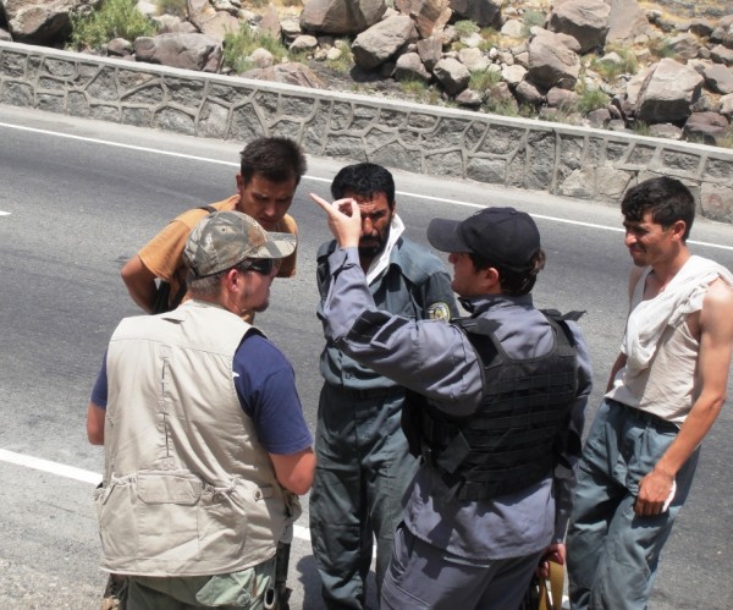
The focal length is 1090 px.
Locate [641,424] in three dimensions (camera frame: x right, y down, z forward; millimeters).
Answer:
(1025, 446, 4047)

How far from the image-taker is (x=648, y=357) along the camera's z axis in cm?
401

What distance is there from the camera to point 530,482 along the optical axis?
3367 mm

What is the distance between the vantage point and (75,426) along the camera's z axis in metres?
6.04

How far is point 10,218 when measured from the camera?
934 cm

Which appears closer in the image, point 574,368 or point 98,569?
point 574,368

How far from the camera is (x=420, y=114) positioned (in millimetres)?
12094

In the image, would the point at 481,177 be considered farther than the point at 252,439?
Yes

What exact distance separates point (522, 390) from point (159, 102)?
35.1 ft

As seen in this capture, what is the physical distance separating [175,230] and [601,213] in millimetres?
7876

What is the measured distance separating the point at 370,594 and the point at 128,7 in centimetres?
1305

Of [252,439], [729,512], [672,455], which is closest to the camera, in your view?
[252,439]

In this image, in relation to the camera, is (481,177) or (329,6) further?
(329,6)

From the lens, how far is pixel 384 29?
15.3 meters

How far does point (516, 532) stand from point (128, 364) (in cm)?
126

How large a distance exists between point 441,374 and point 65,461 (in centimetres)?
318

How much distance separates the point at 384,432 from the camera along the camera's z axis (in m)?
4.16

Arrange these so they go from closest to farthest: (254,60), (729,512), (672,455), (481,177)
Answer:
(672,455)
(729,512)
(481,177)
(254,60)

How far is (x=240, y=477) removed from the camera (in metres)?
3.12

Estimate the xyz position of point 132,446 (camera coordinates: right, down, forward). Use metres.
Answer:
(-0.66, 0.40, 3.09)

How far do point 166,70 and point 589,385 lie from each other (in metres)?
10.5

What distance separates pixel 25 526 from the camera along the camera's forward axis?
5035mm

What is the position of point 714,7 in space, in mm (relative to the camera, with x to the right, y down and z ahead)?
(5829, -4979, 18234)
